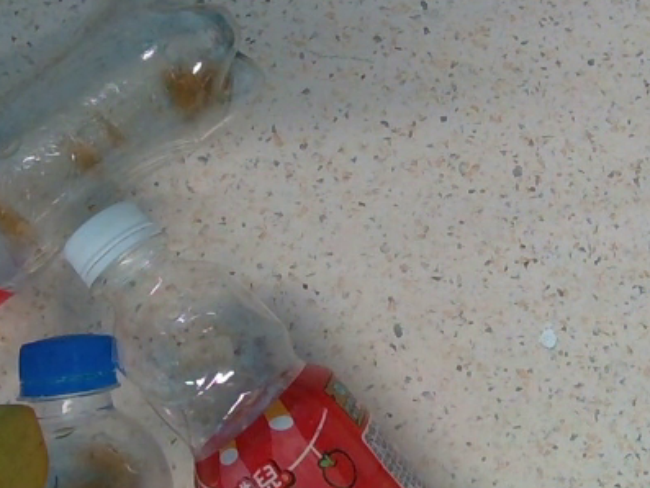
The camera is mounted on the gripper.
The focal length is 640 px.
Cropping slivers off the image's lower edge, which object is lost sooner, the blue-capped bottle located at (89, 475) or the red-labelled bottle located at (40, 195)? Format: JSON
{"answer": "the blue-capped bottle"}
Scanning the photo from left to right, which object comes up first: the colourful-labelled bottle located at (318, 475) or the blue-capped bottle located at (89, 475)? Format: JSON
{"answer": "the blue-capped bottle"}
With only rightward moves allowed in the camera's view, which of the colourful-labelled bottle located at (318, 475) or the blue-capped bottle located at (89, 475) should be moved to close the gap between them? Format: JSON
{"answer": "the blue-capped bottle"}
